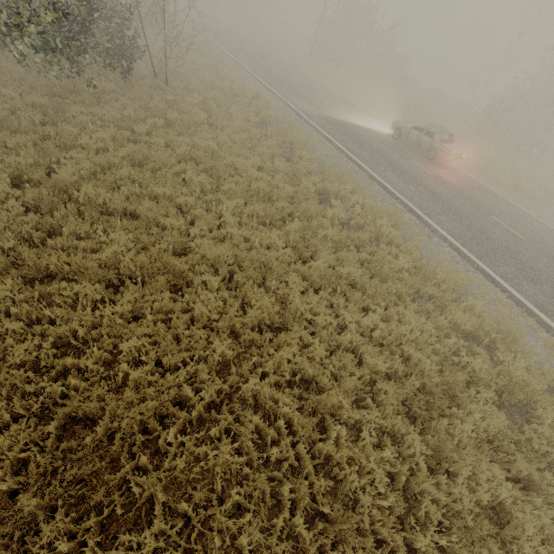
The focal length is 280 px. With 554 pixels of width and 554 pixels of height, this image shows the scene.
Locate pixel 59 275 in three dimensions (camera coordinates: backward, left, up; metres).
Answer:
(-5.17, 4.06, 0.02)

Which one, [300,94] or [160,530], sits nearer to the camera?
[160,530]

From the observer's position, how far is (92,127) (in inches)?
371

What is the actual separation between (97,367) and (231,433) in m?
2.35

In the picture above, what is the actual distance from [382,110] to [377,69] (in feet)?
43.3

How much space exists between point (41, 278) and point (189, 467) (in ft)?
14.8

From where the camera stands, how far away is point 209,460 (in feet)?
12.0

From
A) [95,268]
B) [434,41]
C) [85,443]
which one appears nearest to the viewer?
[85,443]

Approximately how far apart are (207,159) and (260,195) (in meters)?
2.26

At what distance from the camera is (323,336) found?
18.2 feet

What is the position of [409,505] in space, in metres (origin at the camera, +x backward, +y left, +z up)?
(-4.18, -2.00, -3.44)

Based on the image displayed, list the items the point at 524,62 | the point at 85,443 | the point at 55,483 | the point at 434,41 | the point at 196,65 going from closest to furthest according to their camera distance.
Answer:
the point at 55,483
the point at 85,443
the point at 196,65
the point at 524,62
the point at 434,41

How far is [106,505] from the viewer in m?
3.20

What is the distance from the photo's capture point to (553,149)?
20.9 m

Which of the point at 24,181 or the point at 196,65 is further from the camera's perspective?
the point at 196,65

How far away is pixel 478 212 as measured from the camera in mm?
11562

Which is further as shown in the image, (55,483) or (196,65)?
(196,65)

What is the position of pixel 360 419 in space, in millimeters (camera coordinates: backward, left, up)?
(-4730, -1427, -2432)

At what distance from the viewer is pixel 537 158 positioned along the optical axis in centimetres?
2070

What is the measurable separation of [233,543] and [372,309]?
4920mm

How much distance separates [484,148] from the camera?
1962 cm

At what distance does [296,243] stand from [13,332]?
6.14m
